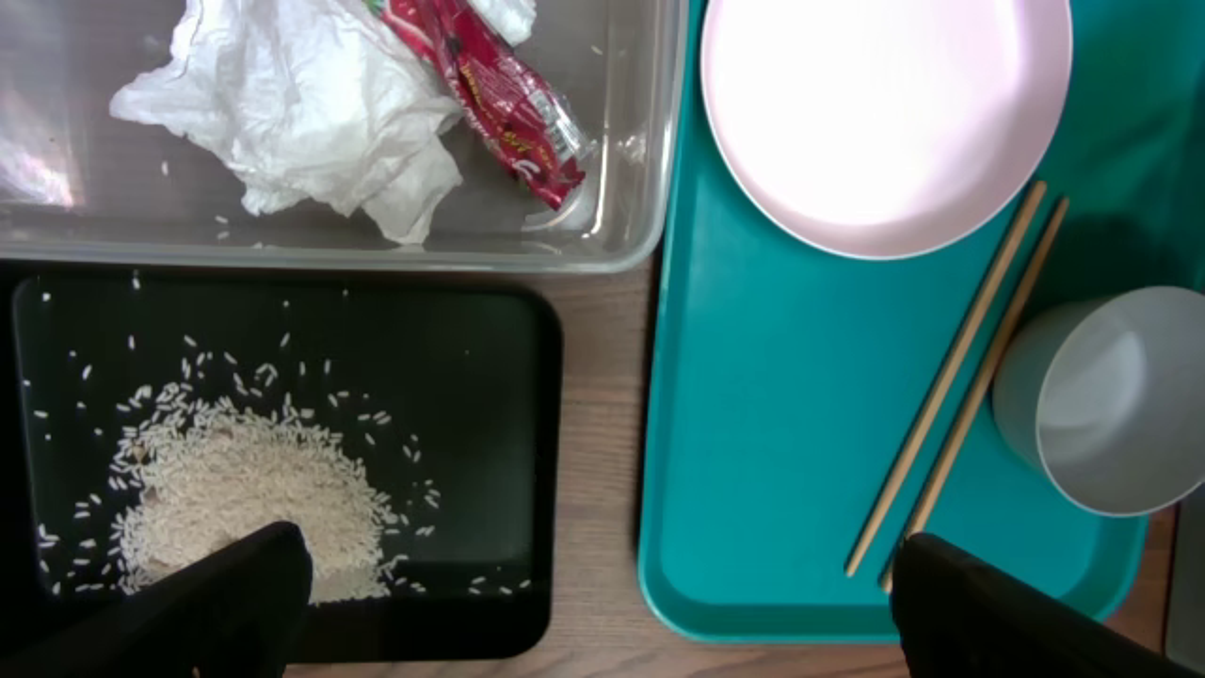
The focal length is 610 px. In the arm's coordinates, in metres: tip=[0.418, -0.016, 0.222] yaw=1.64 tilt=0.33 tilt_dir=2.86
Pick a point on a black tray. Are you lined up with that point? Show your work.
Black tray: pixel (449, 351)
Where the gripper would land: (551, 344)
Offset right in the image ≈ -0.052 m
Offset up in the image ≈ -0.003 m
Image right, in the arm's axes = (cos(yaw), sin(yaw)) = (cos(1.64), sin(1.64)) = (-0.069, 0.998)
Image up, in the arm's axes = (-sin(yaw), cos(yaw)) = (-0.998, -0.069)
Move = offset right · image right + offset up · image up = -0.052 · (-0.069, 0.998) + (-0.003) · (-0.998, -0.069) = (0.007, -0.052) m
Target = tip + move = (0.418, -0.016) + (0.007, -0.052) = (0.425, -0.068) m
Distance to move = √(0.007² + (-0.052)²) = 0.052 m
Lined up (within 0.02 m)? 0.052 ≥ 0.02, so no
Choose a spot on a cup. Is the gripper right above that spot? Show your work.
Cup: pixel (1098, 392)
Where the gripper would land: (551, 344)
Offset right in the image ≈ 0.314 m
Offset up in the image ≈ -0.028 m
Image right, in the arm's axes = (cos(yaw), sin(yaw)) = (cos(1.64), sin(1.64)) = (-0.069, 0.998)
Image up, in the arm's axes = (-sin(yaw), cos(yaw)) = (-0.998, -0.069)
Move = offset right · image right + offset up · image up = 0.314 · (-0.069, 0.998) + (-0.028) · (-0.998, -0.069) = (0.006, 0.315) m
Target = tip + move = (0.418, -0.016) + (0.006, 0.315) = (0.424, 0.299) m
Distance to move = √(0.006² + 0.315²) = 0.315 m
Lined up (within 0.02 m)? 0.315 ≥ 0.02, so no
